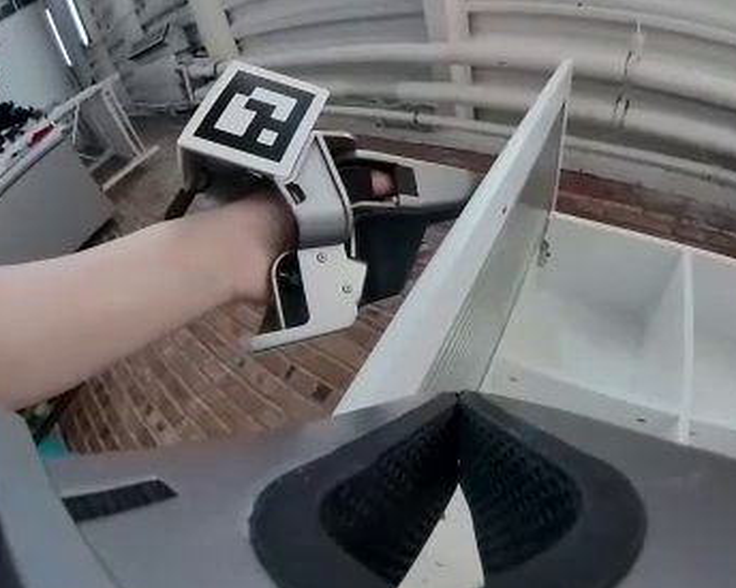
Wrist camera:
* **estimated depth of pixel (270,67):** 1520 mm.
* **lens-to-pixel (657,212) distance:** 798 mm.
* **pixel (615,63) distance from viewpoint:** 615 mm.
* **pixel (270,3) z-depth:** 1645 mm.
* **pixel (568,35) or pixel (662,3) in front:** Pixel (662,3).
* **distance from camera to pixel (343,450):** 80 mm.
